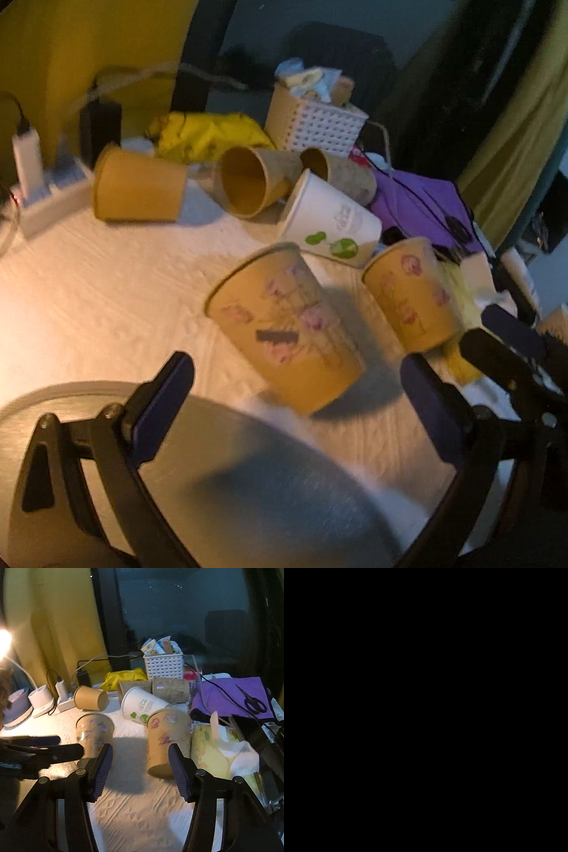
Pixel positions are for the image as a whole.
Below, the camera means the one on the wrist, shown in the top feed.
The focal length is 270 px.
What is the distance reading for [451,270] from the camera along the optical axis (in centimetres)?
22.5

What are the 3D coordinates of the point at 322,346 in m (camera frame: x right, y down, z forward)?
(0.018, 0.030, 0.127)

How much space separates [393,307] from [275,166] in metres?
0.157

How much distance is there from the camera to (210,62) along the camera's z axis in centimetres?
24.8

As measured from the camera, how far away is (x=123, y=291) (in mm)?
171

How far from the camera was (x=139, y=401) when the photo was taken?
0.076 m

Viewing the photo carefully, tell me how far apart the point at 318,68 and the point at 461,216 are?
30.8cm

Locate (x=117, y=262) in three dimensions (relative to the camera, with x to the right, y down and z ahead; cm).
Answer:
(-13.3, -1.6, 18.3)

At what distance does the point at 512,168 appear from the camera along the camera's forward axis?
57.4 cm

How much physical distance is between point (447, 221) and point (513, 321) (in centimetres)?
24.8

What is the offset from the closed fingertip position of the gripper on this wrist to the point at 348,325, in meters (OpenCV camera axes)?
(0.047, 0.000, 0.079)

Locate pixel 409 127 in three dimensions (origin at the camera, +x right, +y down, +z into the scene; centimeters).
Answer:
(44.1, -55.9, 75.9)

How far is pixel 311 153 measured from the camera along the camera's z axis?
10.39 inches

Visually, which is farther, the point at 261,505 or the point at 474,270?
the point at 474,270

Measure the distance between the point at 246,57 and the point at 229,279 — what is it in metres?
0.401

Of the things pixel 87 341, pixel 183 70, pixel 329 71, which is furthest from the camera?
pixel 329 71

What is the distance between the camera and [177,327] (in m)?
0.169

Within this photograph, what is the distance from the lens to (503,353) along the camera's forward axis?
9.6 centimetres

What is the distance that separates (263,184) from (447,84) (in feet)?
2.759

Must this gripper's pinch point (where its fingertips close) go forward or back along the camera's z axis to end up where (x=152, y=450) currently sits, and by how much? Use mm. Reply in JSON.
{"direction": "back", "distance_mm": 60}

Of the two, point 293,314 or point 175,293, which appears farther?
point 175,293

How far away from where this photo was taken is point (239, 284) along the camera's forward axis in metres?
0.133

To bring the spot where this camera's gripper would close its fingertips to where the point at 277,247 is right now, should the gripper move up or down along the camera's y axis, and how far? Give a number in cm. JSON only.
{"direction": "up", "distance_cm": 5.4}

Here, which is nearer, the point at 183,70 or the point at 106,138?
the point at 106,138

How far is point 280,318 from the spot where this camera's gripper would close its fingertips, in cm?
1.9

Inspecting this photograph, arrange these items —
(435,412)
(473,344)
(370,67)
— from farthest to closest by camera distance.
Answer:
(370,67) → (473,344) → (435,412)
